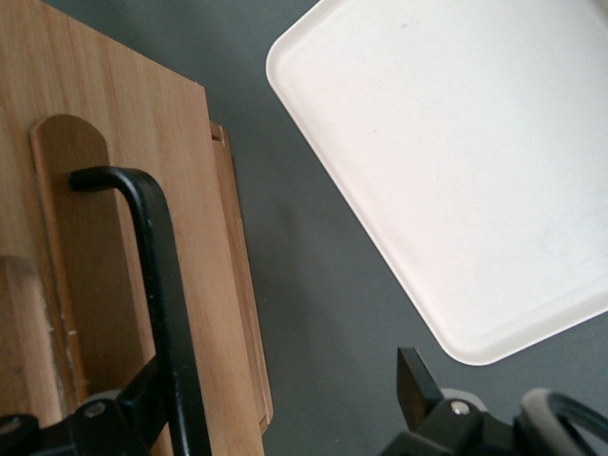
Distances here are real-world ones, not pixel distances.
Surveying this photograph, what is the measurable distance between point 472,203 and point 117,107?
11.83 inches

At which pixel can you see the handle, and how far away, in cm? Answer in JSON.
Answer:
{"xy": [157, 275], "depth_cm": 12.2}

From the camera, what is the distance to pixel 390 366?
1.270 feet

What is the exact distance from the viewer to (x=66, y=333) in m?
0.128

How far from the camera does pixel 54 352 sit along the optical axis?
12.5 centimetres

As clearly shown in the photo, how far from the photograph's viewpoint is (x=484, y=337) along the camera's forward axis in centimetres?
35.3

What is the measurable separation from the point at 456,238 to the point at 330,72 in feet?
0.680

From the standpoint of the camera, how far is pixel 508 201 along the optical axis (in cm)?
33.4

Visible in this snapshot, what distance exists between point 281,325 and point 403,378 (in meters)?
0.308

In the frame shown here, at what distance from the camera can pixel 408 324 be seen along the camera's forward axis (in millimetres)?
376

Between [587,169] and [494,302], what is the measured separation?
5.57 inches

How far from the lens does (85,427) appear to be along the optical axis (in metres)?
0.092

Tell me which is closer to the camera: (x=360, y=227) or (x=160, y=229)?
(x=160, y=229)

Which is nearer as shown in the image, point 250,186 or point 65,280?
point 65,280

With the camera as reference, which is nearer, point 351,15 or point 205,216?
point 205,216

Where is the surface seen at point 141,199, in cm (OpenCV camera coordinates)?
(-5.8, -1.0, 12.5)

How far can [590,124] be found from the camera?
31.0cm

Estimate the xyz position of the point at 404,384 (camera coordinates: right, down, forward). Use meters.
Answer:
(0.032, 0.053, 0.123)
